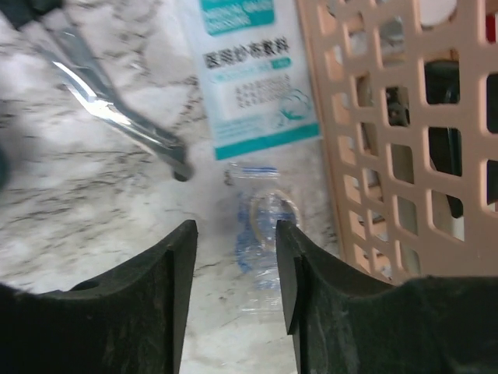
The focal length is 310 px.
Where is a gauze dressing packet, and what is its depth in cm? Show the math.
Location: (246, 42)
Edges: (199, 80), (305, 54)
Span in the image = √((305 − 199)² + (80 − 54)²) = 109 px
True span ≈ 5.7 cm
Distance = focal length × true span ÷ span in the image = 310 × 5.7 ÷ 109 = 16.2 cm
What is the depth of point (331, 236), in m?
0.190
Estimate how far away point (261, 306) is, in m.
0.195
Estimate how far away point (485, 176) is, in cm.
8.2
